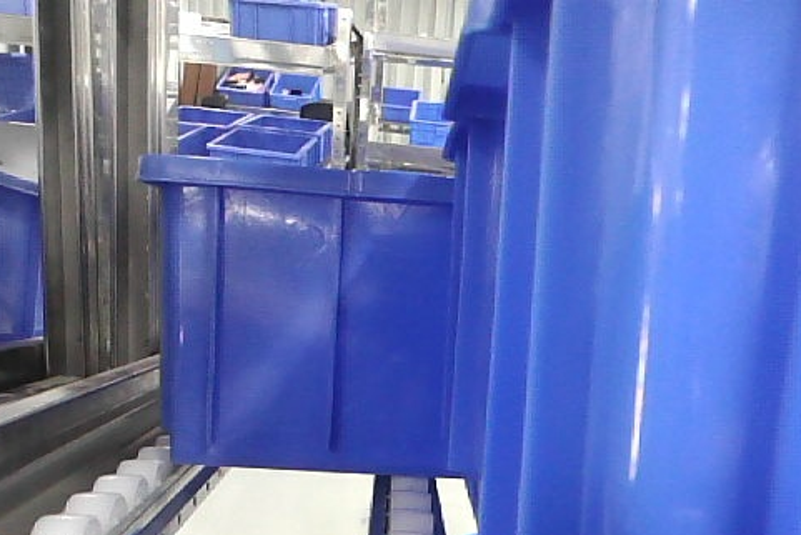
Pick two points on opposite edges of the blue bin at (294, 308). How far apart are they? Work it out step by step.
Real span ≈ 18.3 cm
Opposite edges: (287, 465), (301, 170)
Span in the image = √((301 − 287)² + (465 − 170)²) = 295 px
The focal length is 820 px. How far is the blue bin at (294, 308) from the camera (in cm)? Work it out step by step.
Distance = focal length × real span ÷ span in the image = 820 × 18.3 ÷ 295 = 50.9 cm
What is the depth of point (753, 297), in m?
0.11
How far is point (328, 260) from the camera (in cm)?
50.9
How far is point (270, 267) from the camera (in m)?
0.51
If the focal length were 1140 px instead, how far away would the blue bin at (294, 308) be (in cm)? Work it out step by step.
Distance = focal length × real span ÷ span in the image = 1140 × 18.3 ÷ 295 = 70.7 cm
